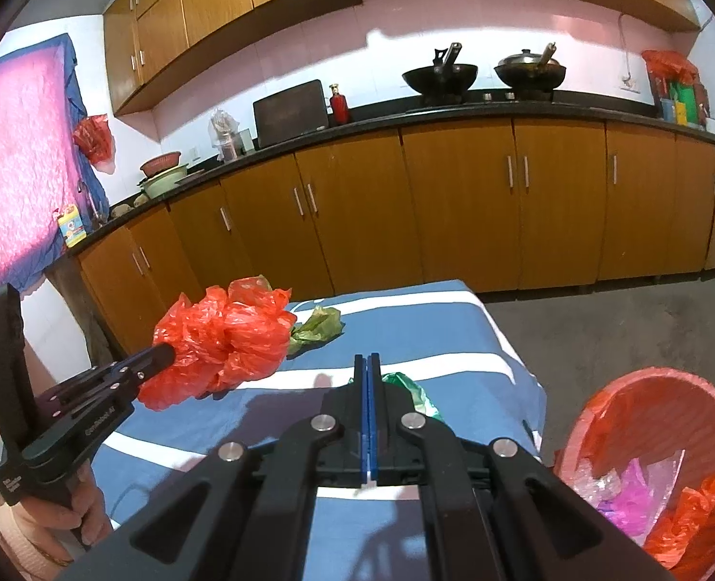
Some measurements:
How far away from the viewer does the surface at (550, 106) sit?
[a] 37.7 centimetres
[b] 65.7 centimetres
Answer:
[b]
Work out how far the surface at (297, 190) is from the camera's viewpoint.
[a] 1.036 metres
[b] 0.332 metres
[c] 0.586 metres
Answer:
[a]
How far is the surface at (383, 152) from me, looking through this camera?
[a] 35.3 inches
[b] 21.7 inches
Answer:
[a]
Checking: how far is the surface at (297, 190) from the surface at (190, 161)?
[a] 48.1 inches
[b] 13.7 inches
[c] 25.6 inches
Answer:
[a]
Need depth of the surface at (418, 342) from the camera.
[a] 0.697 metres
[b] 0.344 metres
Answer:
[b]
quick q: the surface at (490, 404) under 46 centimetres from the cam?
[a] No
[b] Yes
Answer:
[b]
